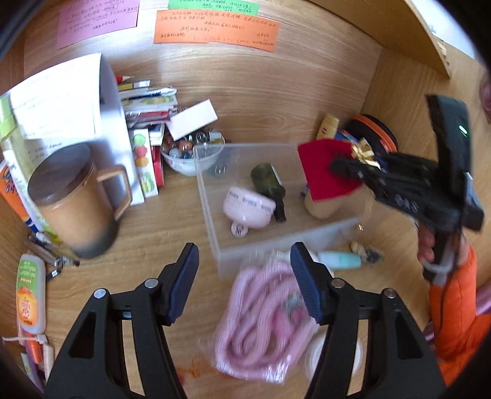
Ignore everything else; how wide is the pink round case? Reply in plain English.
To fit around the pink round case, the fingers should spread 2.2 inches.

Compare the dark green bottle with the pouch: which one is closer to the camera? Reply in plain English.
Of the dark green bottle and the pouch, the lower depth value goes to the pouch.

